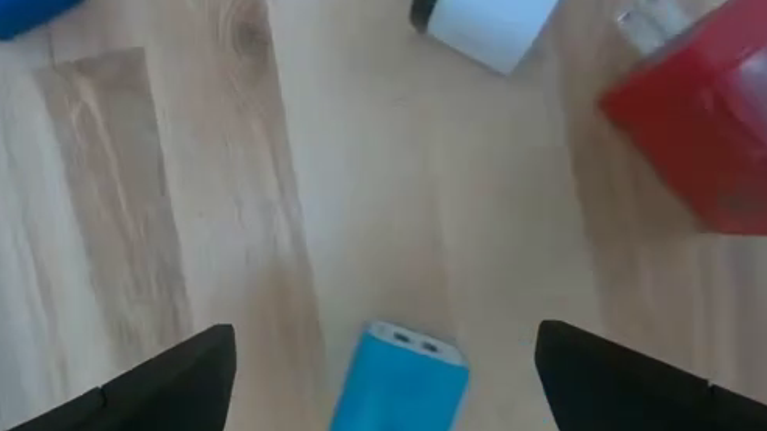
[request] Cutting the print down the middle and keeping only the right piece, would you still have most of the blue charger seen at (7,10)?
[reply] no
[request] From the camera's view, which of left or right makes the statement 'the red block seen at (725,106) lies to the ___ of the blue charger seen at (7,10)' untrue?
[reply] left
[request] If the camera were rotated 180 degrees about its viewing axis, would the red block seen at (725,106) appear to the left of the gripper?
[reply] yes
